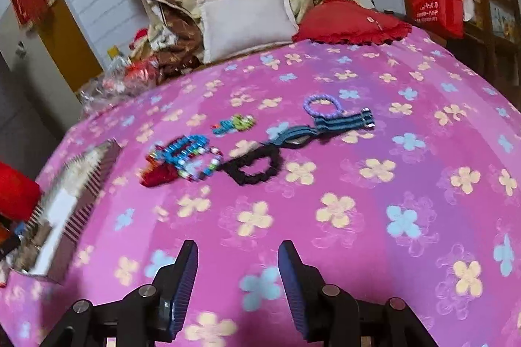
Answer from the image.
The nearer to the camera, of the white pillow at column 243, row 23 and the black scrunchie at column 232, row 167, is the black scrunchie.
At its longest, the black scrunchie at column 232, row 167 measures roughly 6.7 cm.
